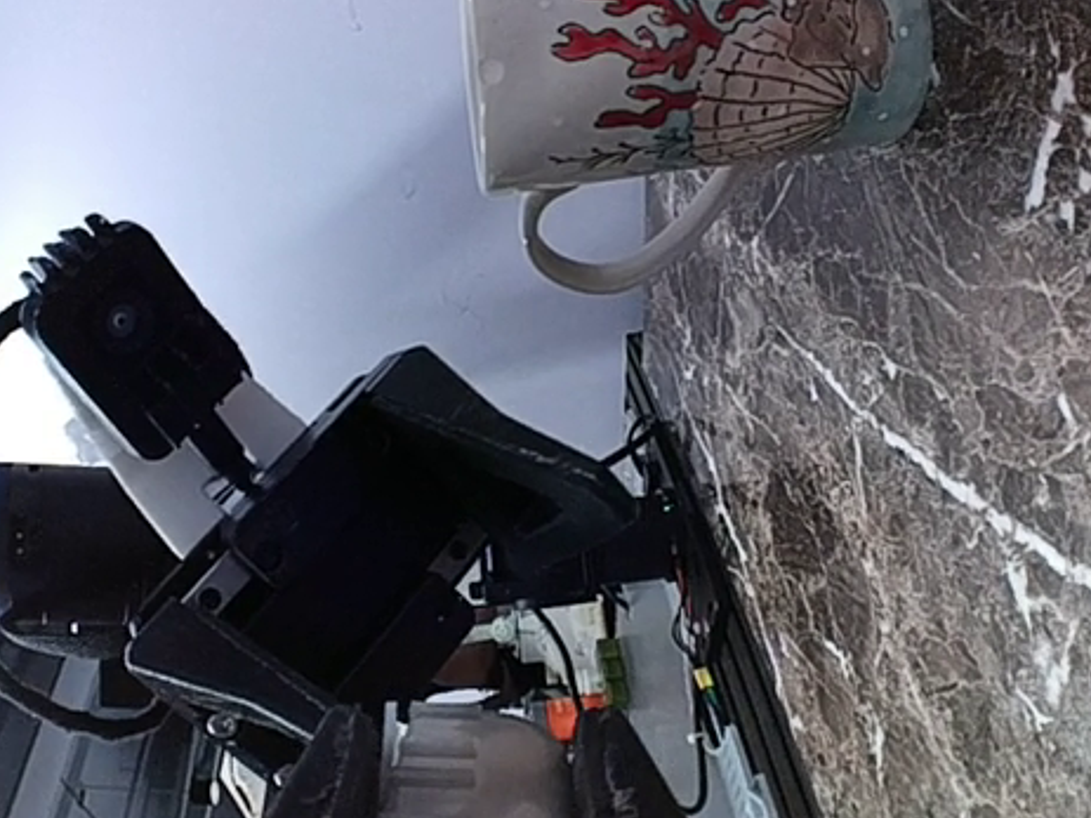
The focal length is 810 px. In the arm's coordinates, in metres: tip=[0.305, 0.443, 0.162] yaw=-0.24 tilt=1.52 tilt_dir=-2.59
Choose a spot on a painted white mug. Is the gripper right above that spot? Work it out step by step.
Painted white mug: at (639, 41)
Going straight down, the gripper lands at: (475, 741)
Error right in the picture ≈ -0.150 m, after correcting for the viewing angle (in raw pixels, the point is right of the landing spot)
Error up in the picture ≈ -0.057 m, after correcting for the viewing angle (in raw pixels, the point is above the landing spot)
Picture right, in the arm's axes = (cos(yaw), sin(yaw)) = (cos(-0.24), sin(-0.24)) = (0.971, -0.238)
Picture up, in the arm's axes = (-sin(yaw), cos(yaw)) = (0.238, 0.971)
Move = error right · picture right + error up · picture up = -0.150 · (0.971, -0.238) + (-0.057) · (0.238, 0.971) = (-0.159, -0.020) m
Target = tip + move = (0.305, 0.443) + (-0.159, -0.020) = (0.146, 0.423) m
Length of the move = √((-0.159)² + (-0.020)²) = 0.160 m
Lined up (within 0.02 m)? 0.160 ≥ 0.02, so no
